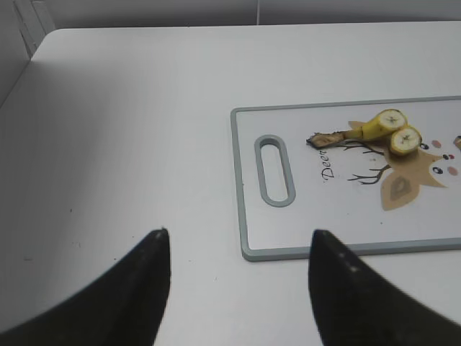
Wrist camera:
Along the gripper's pointing direction, the board @ (248, 217) lies ahead of the fingertips by 0.243m.
The left/right gap between the gripper fingers and the board @ (248, 217) measures 0.014m right.
